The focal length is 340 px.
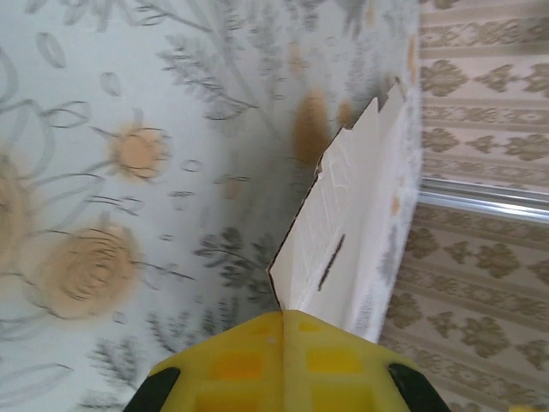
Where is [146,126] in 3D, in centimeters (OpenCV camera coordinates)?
(-4.1, -2.5, 10.3)

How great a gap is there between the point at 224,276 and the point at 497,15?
42.6 cm

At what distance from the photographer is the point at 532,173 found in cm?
57.2

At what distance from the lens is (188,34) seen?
11.0 cm

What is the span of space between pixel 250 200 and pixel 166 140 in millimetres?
57

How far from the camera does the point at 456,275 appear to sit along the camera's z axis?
62.2cm

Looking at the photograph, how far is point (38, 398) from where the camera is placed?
0.09 m

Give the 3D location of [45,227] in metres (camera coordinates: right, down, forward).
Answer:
(-0.059, 0.005, 0.083)

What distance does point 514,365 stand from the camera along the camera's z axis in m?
0.53

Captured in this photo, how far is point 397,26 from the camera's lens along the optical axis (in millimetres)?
321

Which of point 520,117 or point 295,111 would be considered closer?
point 295,111

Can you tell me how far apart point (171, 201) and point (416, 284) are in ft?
2.04

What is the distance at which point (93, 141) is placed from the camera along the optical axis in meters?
0.09

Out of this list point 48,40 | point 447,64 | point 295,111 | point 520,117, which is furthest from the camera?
point 520,117

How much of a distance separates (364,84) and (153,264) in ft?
0.73

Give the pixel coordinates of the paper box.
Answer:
(343,223)

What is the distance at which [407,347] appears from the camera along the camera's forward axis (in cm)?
59.2

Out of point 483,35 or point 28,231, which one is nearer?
point 28,231
